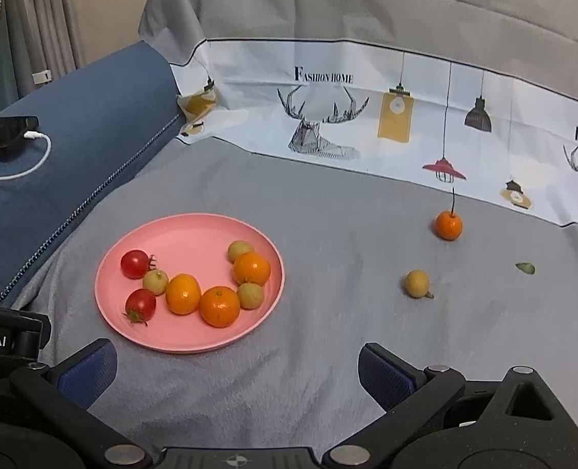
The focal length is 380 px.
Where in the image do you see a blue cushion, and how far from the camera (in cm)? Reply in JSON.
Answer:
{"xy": [78, 152], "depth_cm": 42.5}

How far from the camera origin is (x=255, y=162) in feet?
2.009

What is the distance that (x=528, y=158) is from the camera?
2.070ft

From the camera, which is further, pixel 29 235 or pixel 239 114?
pixel 239 114

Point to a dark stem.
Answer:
(453, 205)

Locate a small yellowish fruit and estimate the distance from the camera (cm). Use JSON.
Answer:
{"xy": [417, 284], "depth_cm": 39.8}

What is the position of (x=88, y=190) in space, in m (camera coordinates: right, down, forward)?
(-0.263, -0.062, 0.455)

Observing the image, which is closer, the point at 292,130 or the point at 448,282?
the point at 448,282

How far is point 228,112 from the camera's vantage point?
733 millimetres

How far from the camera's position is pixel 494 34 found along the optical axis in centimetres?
59.0

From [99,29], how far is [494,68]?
1030 mm

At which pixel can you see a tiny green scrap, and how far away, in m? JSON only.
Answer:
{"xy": [525, 268], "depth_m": 0.445}

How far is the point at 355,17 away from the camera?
0.626 metres

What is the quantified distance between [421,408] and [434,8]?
28.94 inches

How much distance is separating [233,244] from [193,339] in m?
0.124

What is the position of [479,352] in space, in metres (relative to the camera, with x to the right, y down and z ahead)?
(0.199, 0.116, 0.345)

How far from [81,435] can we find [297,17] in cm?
75.0

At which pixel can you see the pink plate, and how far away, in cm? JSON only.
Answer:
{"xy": [160, 239], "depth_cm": 43.6}

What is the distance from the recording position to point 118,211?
1.511 ft

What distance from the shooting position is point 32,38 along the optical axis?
68.2 centimetres

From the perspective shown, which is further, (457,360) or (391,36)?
(391,36)

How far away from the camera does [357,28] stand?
2.083 ft

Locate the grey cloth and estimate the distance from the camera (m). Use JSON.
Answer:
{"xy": [344, 229], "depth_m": 0.491}
